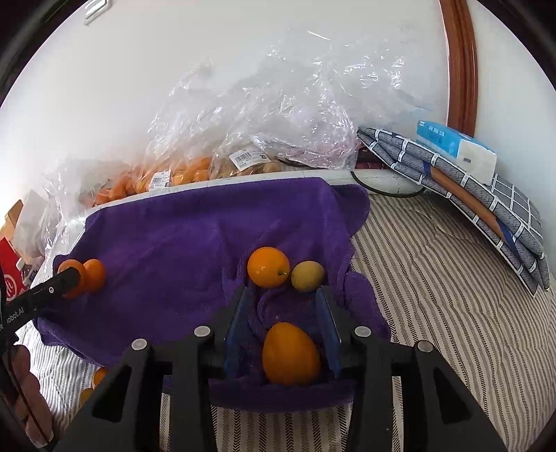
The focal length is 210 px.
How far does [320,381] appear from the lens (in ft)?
0.31

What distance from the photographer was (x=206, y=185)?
24.8cm

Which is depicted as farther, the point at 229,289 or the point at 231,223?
the point at 231,223

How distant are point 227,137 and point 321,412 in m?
0.36

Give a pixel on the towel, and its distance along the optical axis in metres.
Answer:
(181, 236), 0.220 metres

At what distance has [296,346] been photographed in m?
0.10

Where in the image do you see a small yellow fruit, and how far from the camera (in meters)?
(308,275), 0.148 meters

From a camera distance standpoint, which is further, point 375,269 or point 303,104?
point 303,104

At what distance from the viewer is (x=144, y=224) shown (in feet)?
0.79

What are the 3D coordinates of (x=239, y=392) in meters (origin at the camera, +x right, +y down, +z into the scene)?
(-0.021, 0.076, 0.082)

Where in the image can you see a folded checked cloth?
[469,195]

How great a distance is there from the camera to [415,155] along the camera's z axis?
0.674 feet

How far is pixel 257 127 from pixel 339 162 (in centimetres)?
13.8

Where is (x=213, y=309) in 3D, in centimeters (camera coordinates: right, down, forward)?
(-5.3, 5.6, 15.2)

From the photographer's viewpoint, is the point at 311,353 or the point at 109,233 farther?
the point at 109,233

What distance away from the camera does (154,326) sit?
0.14 meters

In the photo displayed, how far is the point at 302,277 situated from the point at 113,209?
0.956ft

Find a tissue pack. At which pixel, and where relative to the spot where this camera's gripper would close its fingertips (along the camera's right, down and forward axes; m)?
[455, 150], offset (0.237, -0.155, 0.075)

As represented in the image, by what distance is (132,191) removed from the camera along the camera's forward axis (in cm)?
33.2

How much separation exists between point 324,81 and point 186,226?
0.24 m

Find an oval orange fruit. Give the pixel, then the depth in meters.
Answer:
[290, 353], 0.100 meters

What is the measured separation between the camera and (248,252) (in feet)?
0.61
